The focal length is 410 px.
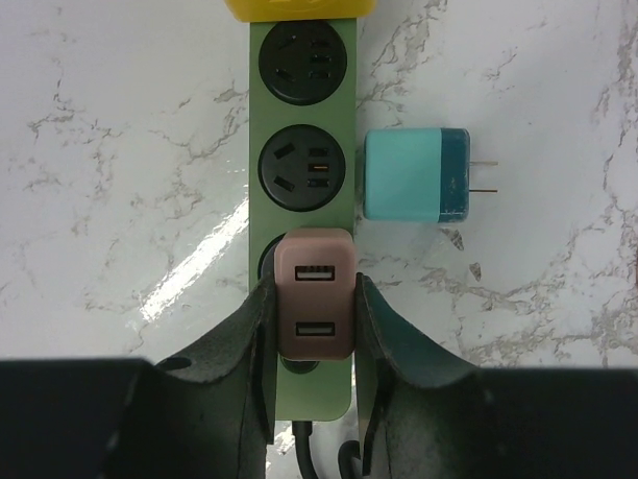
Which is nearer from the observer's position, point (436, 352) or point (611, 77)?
point (436, 352)

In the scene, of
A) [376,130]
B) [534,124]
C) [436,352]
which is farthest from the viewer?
[534,124]

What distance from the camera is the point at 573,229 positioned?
0.200 m

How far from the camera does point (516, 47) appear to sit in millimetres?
196

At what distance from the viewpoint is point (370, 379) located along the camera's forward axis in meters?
0.089

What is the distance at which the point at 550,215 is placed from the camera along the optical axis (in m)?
0.200

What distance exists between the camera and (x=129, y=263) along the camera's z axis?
0.208 meters

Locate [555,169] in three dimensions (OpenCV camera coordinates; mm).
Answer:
(116, -34, 198)

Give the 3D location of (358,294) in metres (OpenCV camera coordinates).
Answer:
(0.012, 0.017, 0.127)

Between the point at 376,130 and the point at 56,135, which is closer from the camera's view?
the point at 376,130

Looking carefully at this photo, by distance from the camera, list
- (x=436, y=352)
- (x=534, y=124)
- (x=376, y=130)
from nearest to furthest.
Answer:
(x=436, y=352) → (x=376, y=130) → (x=534, y=124)

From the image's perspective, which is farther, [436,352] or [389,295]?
[389,295]

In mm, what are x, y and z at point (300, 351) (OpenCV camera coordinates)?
(-6, 36, 131)

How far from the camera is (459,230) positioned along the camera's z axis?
0.661 ft

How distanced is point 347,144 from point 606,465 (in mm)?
156

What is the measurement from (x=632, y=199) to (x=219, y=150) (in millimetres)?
206

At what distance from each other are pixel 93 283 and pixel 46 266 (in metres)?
0.026

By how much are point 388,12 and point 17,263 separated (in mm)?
226

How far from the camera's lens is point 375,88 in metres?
0.199

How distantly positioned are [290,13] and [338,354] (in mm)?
131

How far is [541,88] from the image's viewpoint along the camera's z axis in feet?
0.644

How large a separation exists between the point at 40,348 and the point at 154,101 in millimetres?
140

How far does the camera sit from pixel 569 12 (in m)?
0.194
